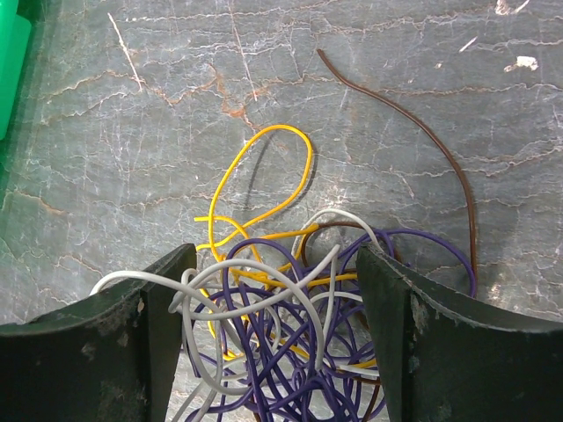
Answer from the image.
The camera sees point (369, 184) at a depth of 6.3 in.
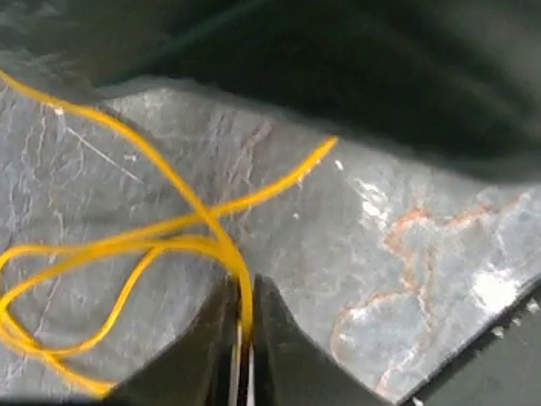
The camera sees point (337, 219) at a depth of 5.9 in.
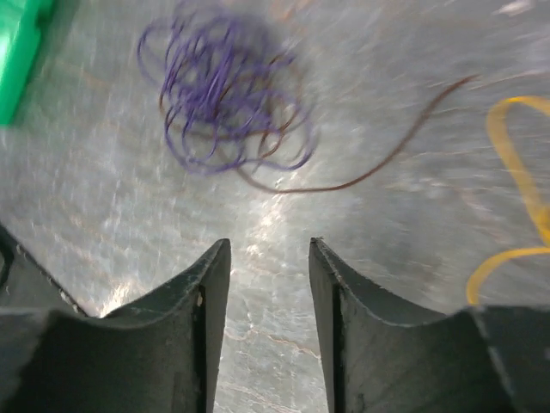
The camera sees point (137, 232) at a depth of 11.0 in.
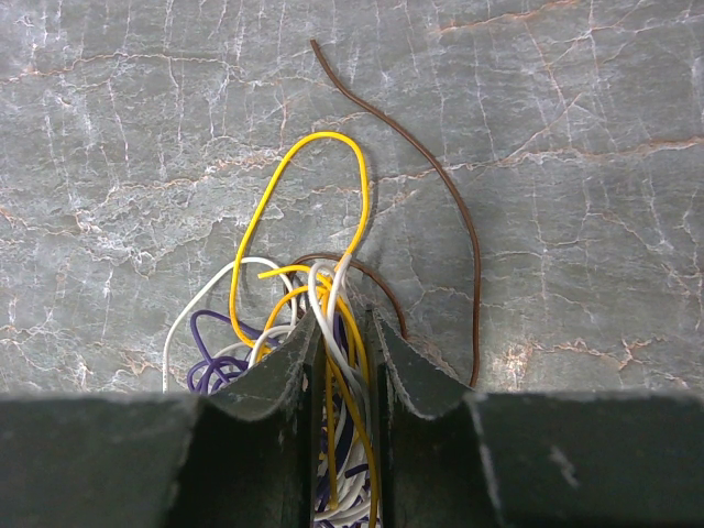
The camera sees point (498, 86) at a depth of 5.7 in.
